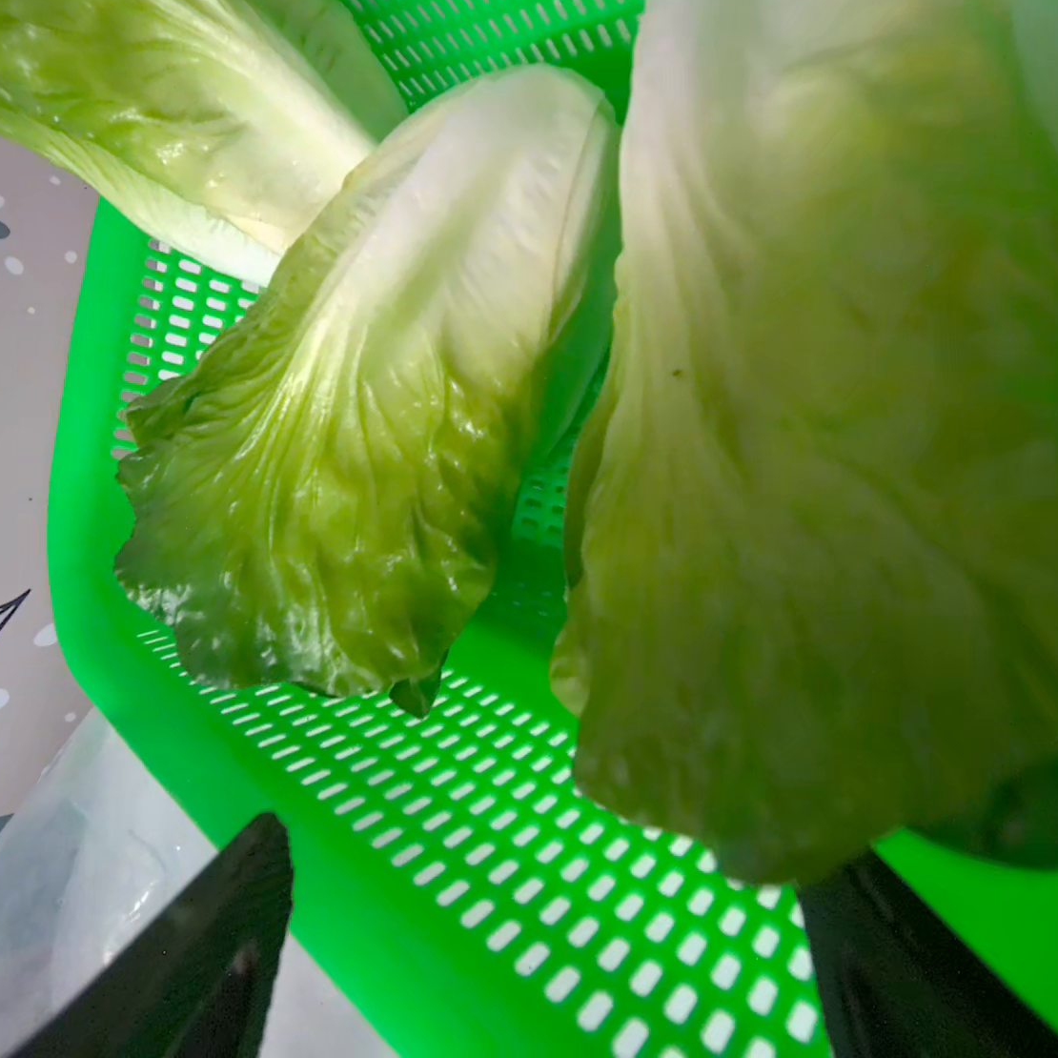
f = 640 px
(1) If an object at the centre and the cabbage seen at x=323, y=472 were listed from right to left, would the cabbage be listed before or after the centre object?
Solution: after
(2) Which half of the frame is the better place to drop a tool that must not touch the cabbage, right or left?
Solution: right
